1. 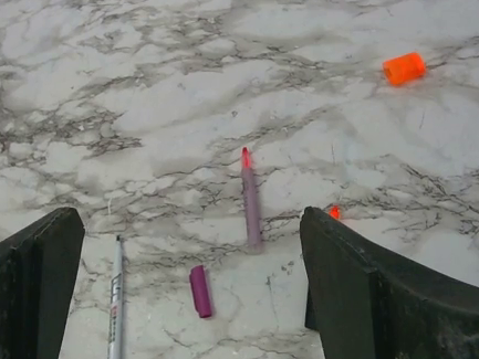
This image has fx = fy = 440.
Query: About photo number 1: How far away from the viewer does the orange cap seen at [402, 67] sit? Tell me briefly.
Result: Roughly 41.4 centimetres.
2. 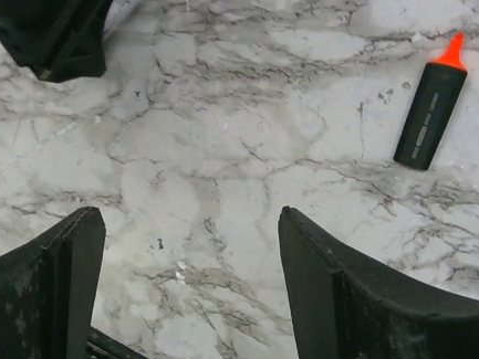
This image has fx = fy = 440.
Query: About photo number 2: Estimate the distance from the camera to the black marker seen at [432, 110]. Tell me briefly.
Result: About 30.7 centimetres from the camera.
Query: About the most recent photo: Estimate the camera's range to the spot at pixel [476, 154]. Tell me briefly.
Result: Roughly 31.1 centimetres.
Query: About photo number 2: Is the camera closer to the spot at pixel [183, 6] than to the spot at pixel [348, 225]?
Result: No.
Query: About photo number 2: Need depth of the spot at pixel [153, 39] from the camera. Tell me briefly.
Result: Around 39.0 centimetres.
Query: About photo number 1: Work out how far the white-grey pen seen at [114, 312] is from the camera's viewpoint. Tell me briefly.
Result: 37.7 centimetres.
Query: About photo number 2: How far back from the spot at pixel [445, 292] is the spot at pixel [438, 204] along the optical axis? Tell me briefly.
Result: By about 23.4 centimetres.
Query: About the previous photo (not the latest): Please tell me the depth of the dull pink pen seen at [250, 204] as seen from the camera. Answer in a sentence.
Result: I'd estimate 39.2 centimetres.
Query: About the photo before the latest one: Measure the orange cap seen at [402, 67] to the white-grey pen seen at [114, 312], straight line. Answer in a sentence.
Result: The distance is about 34.6 centimetres.
